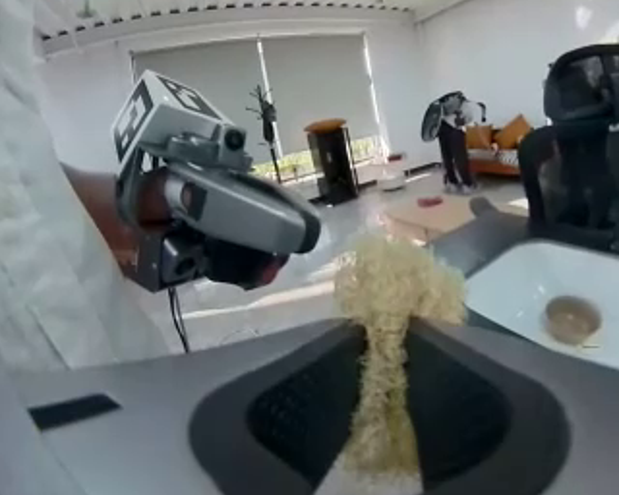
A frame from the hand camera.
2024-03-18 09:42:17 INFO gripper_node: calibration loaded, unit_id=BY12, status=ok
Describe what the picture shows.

A wide-angle view of a bright room shows a gripper close to the camera with a pale, fibrous brush-like object at it, another gripper-like device on the left, and a person bending near a seat with orange cushions in the background.

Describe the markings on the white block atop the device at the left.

Black and white square marker patterns

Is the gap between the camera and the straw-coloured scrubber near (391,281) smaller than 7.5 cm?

No

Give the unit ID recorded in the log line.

The unit ID is BY12.

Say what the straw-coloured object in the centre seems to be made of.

It seems to be made of coarse, straw-like fibres.

